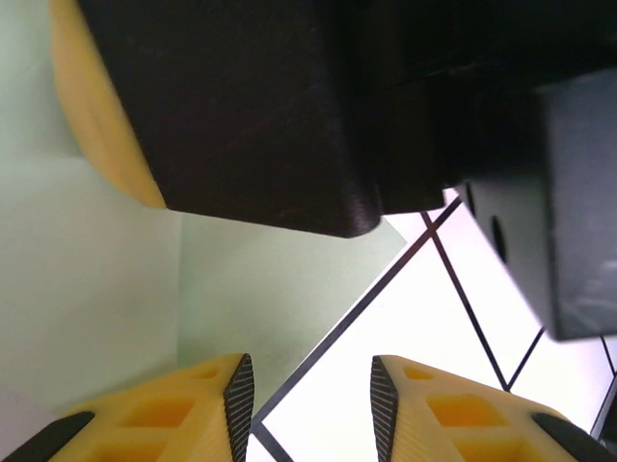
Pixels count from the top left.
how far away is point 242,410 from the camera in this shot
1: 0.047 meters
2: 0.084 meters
2
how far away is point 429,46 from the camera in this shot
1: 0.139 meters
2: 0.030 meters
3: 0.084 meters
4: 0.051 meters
4
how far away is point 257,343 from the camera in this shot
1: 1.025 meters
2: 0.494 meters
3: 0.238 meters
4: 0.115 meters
4
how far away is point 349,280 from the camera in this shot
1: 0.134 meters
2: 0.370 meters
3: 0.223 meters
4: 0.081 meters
1
